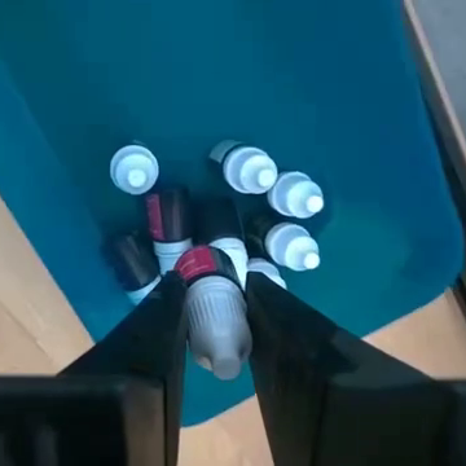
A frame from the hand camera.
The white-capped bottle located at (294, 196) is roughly 18 mm across.
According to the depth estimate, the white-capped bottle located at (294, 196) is 154 mm from the camera.
